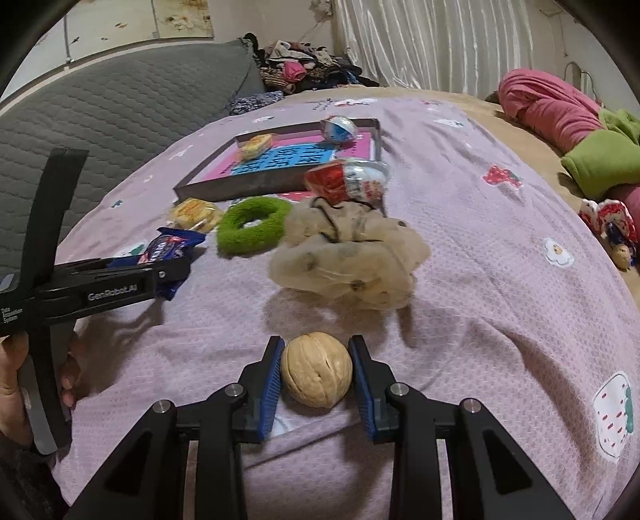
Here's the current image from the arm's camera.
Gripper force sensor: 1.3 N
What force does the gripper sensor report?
1.3 N

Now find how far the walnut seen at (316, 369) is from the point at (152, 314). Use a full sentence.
Measured point to point, the point at (152, 314) and the walnut seen at (316, 369) are 6.0 in apart.

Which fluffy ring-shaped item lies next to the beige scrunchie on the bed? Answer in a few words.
A fuzzy green ring

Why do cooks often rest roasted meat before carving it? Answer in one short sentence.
Resting helps the meat keep its juices when it is cut.

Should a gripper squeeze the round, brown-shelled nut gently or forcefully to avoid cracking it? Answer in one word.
Gently

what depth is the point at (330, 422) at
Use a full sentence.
From the viewpoint of this photo, the point at (330, 422) is 4.0 in away.

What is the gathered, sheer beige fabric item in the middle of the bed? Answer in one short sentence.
It looks like a hair scrunchie.

